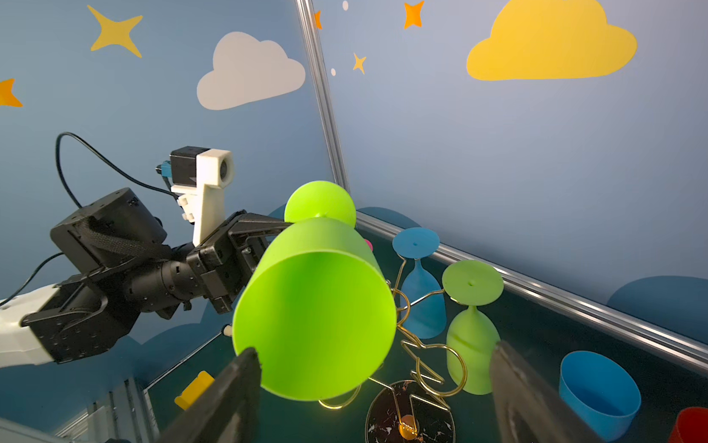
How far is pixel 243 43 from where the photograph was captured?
723mm

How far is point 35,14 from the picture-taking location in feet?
1.644

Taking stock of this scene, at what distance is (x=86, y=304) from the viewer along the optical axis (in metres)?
0.316

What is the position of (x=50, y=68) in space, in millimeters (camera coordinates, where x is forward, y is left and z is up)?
(533, 553, 263)

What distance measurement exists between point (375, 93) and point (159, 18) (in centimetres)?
50.8

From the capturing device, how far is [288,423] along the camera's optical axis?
60.0 cm

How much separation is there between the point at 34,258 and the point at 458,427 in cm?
85.0

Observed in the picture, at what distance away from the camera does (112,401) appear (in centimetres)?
73.7

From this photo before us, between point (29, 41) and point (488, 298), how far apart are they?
83.9 cm

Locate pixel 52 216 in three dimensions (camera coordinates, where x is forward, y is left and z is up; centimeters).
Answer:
(59.8, 59.0, 1.2)

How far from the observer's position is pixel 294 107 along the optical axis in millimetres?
864

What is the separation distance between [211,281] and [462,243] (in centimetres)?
65.8

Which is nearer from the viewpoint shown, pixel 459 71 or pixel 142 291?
pixel 142 291

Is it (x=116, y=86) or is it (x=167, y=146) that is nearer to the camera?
(x=116, y=86)

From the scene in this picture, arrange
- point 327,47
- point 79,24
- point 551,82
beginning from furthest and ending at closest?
point 327,47, point 79,24, point 551,82

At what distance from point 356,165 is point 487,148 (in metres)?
0.461

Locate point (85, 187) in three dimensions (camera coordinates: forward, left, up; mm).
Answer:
(615, 548, 68)

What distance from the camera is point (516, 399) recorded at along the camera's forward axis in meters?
0.087

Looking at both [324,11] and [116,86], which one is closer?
[116,86]

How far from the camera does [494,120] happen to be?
1.854ft

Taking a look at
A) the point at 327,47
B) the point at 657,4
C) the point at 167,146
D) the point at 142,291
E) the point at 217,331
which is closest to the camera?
the point at 142,291

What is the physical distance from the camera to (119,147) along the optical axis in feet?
2.070

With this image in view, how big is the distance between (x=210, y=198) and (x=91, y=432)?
0.720m
